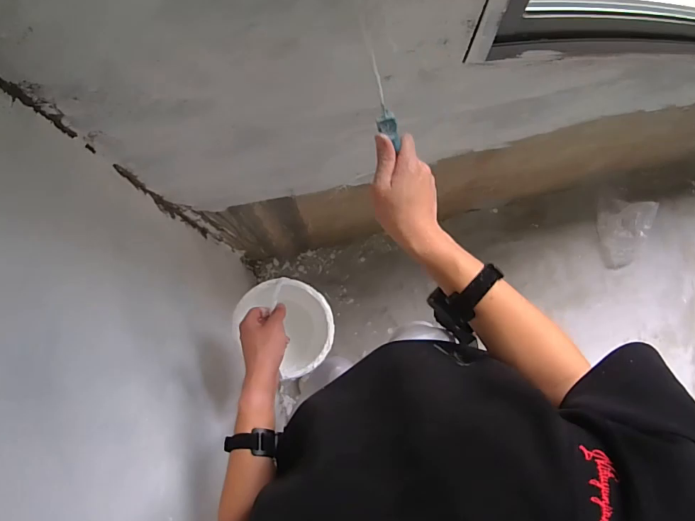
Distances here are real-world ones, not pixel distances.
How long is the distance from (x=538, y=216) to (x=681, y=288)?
831mm

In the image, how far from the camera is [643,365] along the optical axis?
0.30m

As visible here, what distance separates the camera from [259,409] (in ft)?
1.71

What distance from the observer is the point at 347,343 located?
1.54 metres

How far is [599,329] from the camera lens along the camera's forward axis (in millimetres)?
1504

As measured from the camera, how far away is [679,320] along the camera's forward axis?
1.53 m

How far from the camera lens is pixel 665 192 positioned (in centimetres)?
165.6

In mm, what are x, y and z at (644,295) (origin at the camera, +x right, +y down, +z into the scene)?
(1288, 149, 1571)

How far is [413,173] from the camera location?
0.48 meters

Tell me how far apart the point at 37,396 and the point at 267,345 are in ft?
1.00

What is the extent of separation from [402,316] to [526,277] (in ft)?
1.59

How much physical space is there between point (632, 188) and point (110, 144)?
6.105 feet

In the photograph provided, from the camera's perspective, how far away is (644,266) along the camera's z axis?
158.7cm

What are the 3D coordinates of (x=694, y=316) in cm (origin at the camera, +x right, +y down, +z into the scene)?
(162.2, 26.1, 154.8)

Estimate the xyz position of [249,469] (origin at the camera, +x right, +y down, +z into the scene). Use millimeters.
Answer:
(-117, 252, 474)

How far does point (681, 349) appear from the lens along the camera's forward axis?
1526 mm
